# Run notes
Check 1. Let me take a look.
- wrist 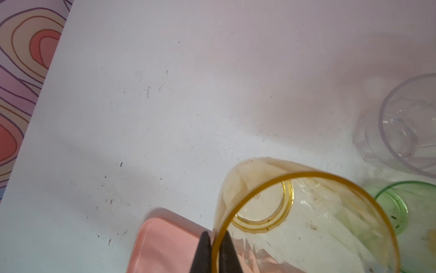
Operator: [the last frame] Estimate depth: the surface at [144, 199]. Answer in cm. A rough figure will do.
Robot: 33
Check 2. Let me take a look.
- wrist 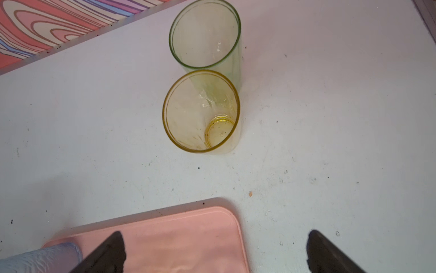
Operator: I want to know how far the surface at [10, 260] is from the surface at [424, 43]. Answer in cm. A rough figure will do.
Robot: 67
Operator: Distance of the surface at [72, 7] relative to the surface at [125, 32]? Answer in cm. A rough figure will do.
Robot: 12
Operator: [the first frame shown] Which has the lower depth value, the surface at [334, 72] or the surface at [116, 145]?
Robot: surface at [334, 72]
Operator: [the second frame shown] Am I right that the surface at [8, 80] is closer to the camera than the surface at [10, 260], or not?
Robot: no
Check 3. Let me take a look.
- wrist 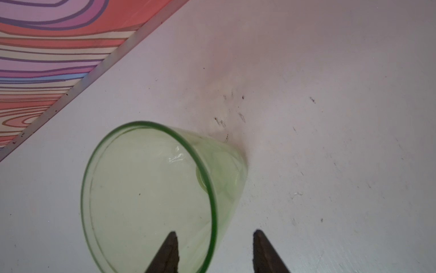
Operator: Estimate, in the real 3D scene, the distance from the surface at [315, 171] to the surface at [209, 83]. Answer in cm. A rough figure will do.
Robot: 15
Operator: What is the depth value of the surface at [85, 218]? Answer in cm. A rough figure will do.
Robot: 11
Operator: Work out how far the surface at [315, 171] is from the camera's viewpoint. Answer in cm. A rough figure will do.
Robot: 20
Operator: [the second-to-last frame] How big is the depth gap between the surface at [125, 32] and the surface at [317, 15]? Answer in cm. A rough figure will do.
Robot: 8
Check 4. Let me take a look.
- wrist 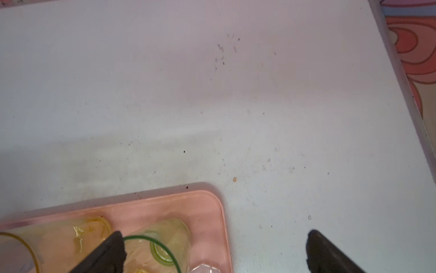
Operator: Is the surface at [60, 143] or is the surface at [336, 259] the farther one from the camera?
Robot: surface at [60, 143]
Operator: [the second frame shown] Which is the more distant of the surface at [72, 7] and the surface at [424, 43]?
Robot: surface at [72, 7]
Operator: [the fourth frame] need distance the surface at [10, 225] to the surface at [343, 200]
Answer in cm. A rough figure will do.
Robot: 53
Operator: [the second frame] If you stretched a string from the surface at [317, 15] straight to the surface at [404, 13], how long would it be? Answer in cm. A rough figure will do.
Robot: 13
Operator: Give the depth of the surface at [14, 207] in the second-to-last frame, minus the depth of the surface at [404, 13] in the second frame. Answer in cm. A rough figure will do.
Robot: 6
